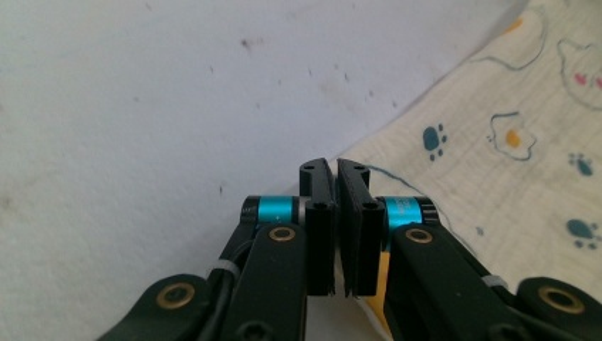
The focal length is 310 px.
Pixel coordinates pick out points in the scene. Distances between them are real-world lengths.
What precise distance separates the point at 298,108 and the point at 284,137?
2.0 cm

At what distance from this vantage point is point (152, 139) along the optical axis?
0.131m

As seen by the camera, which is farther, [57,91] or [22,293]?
[57,91]

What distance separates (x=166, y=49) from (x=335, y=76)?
9.0cm

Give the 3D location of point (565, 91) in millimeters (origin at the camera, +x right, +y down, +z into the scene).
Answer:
(177, -53, 204)

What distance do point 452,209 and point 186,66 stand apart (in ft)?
0.471

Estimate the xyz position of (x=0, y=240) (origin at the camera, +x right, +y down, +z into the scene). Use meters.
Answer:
(-0.101, 0.024, 0.103)

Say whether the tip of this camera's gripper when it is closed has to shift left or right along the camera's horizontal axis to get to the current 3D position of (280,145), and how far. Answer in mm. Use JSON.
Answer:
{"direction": "left", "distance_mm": 19}

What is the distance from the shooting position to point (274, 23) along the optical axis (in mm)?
183

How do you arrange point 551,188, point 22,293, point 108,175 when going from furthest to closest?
point 551,188, point 108,175, point 22,293

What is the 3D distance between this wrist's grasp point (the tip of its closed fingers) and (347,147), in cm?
4.2

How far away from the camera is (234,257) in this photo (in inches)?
2.78

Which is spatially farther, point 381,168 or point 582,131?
point 582,131

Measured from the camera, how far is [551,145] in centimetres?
17.8

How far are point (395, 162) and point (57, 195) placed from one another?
137 millimetres

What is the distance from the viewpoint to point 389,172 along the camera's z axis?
5.36 inches

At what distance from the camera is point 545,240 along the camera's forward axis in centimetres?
13.7

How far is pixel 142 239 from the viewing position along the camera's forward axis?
0.111 metres

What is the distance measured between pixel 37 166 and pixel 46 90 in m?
0.039

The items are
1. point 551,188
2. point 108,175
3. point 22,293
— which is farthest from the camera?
point 551,188

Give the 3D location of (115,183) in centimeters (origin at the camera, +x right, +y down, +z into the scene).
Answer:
(-7.2, 0.5, 11.9)

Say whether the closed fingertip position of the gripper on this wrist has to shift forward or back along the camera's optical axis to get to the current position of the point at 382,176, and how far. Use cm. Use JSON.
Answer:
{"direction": "forward", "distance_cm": 2.0}

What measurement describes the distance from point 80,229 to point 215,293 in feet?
0.263

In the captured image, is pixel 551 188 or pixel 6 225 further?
pixel 551 188

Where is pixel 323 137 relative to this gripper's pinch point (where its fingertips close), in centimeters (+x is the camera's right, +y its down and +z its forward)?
(0.1, -2.4, 3.6)

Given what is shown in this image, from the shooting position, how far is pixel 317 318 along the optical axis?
0.363 feet

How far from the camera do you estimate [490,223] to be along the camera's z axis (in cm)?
13.5
